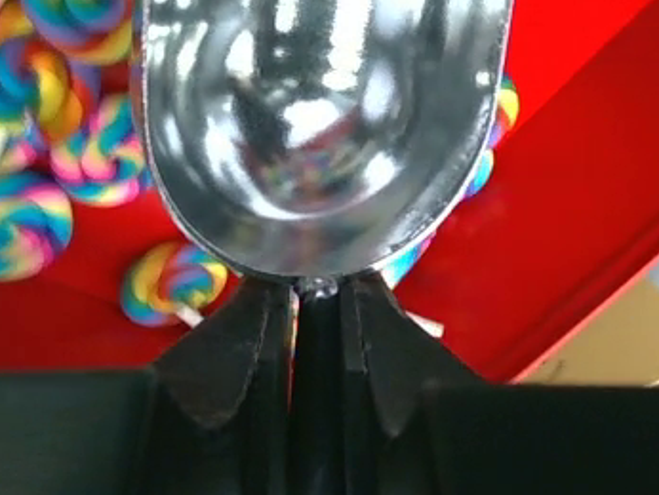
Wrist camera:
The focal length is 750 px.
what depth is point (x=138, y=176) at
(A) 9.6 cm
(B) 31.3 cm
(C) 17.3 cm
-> C
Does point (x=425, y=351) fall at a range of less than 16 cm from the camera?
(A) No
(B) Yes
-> B
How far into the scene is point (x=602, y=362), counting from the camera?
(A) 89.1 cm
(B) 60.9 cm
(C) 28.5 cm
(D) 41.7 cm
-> C
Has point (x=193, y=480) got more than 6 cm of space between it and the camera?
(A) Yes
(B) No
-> B
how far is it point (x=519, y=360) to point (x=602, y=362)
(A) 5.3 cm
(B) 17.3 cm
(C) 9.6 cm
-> C
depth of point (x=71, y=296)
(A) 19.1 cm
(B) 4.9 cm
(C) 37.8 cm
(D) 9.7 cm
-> A
